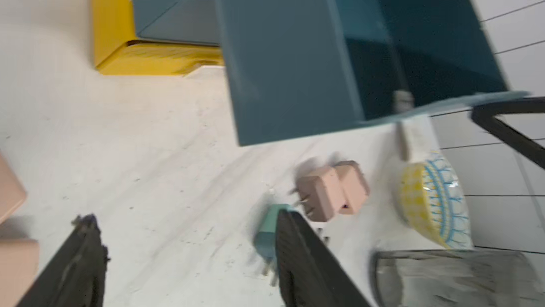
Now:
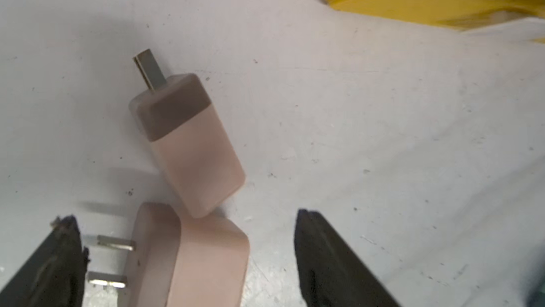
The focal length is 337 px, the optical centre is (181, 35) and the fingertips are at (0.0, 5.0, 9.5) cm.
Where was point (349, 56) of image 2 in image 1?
[119, 104]
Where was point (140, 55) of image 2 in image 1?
out of view
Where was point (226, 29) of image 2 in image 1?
[22, 99]
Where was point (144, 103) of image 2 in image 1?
out of view
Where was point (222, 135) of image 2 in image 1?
[8, 171]
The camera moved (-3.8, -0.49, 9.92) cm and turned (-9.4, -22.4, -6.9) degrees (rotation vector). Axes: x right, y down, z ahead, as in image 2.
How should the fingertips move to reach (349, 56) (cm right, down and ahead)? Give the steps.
Match in image 1: (119, 104)
Lens distortion: small
Without the rotation = (119, 104) rotated by (9.4, 22.4, 6.9) degrees = (248, 47)
Parallax in x = 248 - 349 = -101 px
Pixels from centre = 248 - 181 = 67 px
Depth = (focal length * move right - pixels from centre * move ahead) / parallax = (337 * (-3.8) - 67 * 9.92) / (-101) = (-1280.6 - 664.64) / (-101) = -1945.24 / (-101) = 19.3 cm
Right of the camera = (x - centre x) * depth / focal length = (349 - 181) * 19.3 / 337 = 9.6 cm
Down from the camera = (y - centre y) * depth / focal length = (56 - 35) * 19.3 / 337 = 1.2 cm
From the fingertips = (right, down, depth) - fingertips = (9.6, 1.2, 19.3) - (0.0, 5.0, 9.5) = (9.6, -3.8, 9.8) cm
Between the fingers? no
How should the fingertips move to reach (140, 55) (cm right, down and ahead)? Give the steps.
Match in image 1: out of view, so can't triangulate
Depth: about 15.8 cm
Right of the camera = (x - centre x) * depth / focal length = (140 - 181) * 15.8 / 337 = -1.9 cm
Down from the camera = (y - centre y) * depth / focal length = (55 - 35) * 15.8 / 337 = 0.9 cm
From the fingertips = (right, down, depth) - fingertips = (-1.9, 0.9, 15.8) - (0.0, 5.0, 9.5) = (-1.9, -4.1, 6.3) cm
Between the fingers? no
